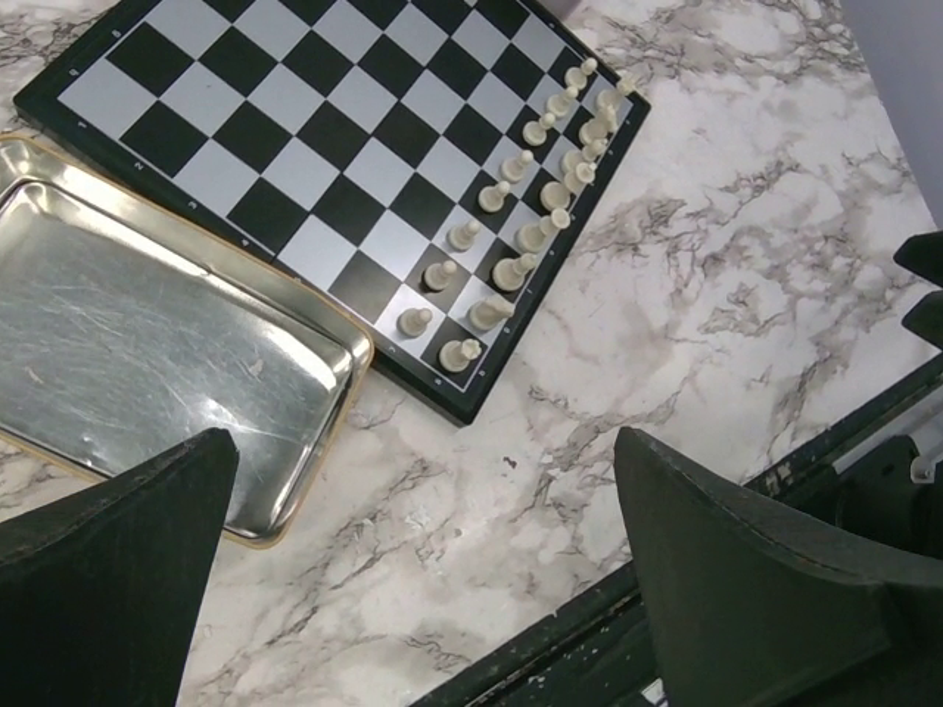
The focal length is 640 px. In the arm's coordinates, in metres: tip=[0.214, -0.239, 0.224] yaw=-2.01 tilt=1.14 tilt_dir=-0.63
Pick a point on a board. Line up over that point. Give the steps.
Board: pixel (311, 121)
Spot straight below the gripper: (285, 481)
Gap right in the picture ≈ -0.001 m
Gap up in the picture ≈ 0.199 m
Picture right, in the arm's axes = (cos(yaw), sin(yaw)) = (cos(-2.01), sin(-2.01)) = (-0.425, -0.905)
Picture up, in the arm's axes = (-sin(yaw), cos(yaw)) = (0.905, -0.425)
Move = gap right * picture right + gap up * picture up = -0.001 * (-0.425, -0.905) + 0.199 * (0.905, -0.425) = (0.181, -0.084) m
Target = tip + move = (0.214, -0.239) + (0.181, -0.084) = (0.395, -0.323) m
Length of the move = sqrt(0.181^2 + (-0.084)^2) = 0.200 m
Lined up to begin with (within 0.02 m)? 0.200 >= 0.02, so no
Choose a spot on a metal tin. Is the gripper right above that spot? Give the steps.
Metal tin: pixel (64, 315)
Spot straight below the gripper: (285, 481)
Gap right in the picture ≈ -0.110 m
Gap up in the picture ≈ 0.077 m
Picture right, in the arm's axes = (cos(yaw), sin(yaw)) = (cos(-2.01), sin(-2.01)) = (-0.425, -0.905)
Picture up, in the arm's axes = (-sin(yaw), cos(yaw)) = (0.905, -0.425)
Move = gap right * picture right + gap up * picture up = -0.110 * (-0.425, -0.905) + 0.077 * (0.905, -0.425) = (0.116, 0.067) m
Target = tip + move = (0.214, -0.239) + (0.116, 0.067) = (0.330, -0.172) m
Length of the move = sqrt(0.116^2 + 0.067^2) = 0.134 m
Lined up (within 0.02 m)? 0.134 >= 0.02, so no
